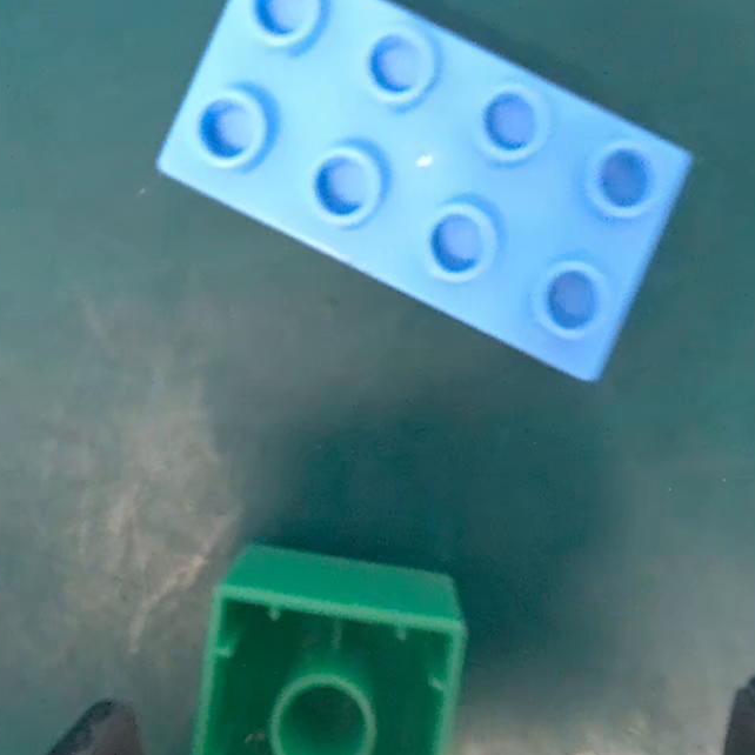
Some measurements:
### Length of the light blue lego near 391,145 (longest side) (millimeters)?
~64 millimeters

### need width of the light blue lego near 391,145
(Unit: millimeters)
~32 millimeters

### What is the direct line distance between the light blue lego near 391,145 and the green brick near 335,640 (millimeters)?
~63 millimeters

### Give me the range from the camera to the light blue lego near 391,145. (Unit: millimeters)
~105 millimeters

